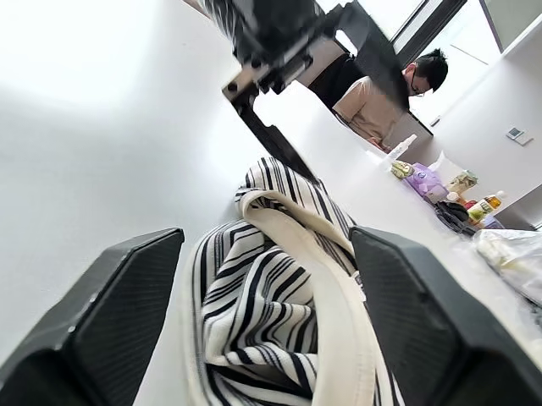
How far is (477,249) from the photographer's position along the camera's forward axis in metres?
0.784

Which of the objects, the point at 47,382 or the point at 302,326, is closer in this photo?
the point at 47,382

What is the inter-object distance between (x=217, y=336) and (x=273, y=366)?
0.097 feet

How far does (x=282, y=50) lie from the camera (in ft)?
0.545

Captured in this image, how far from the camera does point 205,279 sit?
14.2cm

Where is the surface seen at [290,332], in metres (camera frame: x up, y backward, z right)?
(-0.064, -0.143, 0.012)

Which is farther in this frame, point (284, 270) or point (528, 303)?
point (528, 303)

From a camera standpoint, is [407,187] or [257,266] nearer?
[257,266]

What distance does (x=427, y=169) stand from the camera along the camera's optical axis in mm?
881

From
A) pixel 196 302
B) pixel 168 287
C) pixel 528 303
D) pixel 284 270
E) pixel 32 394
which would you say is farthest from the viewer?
pixel 528 303

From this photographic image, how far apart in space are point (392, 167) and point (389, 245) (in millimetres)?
874

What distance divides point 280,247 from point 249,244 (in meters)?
0.024

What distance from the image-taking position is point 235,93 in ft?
0.574

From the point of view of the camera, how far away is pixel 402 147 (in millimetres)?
961

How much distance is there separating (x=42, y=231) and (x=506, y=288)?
93.7 cm

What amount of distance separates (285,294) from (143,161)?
0.141 m

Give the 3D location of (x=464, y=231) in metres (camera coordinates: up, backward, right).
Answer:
(-0.043, -0.864, 0.656)

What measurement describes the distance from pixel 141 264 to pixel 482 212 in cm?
124.8

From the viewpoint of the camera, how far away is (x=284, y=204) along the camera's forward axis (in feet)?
0.713

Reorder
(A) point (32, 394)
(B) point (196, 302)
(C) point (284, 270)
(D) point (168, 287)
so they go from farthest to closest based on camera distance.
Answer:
(C) point (284, 270), (B) point (196, 302), (D) point (168, 287), (A) point (32, 394)

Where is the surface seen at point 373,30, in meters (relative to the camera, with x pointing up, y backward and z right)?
(0.116, -0.158, 0.065)

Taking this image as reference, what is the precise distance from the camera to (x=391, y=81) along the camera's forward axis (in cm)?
16.5

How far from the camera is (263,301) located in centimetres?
14.6
